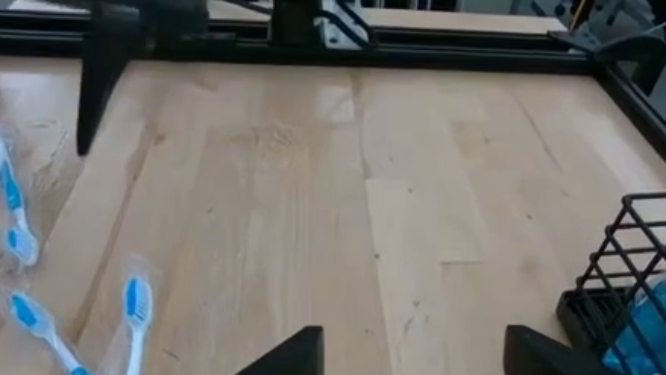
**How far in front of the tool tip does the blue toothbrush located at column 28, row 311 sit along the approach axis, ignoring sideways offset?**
16.5 cm from the fingertips.

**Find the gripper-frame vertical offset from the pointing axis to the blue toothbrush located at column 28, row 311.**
Shift 7.5 cm down.

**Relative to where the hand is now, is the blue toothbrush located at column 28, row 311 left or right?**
Left!

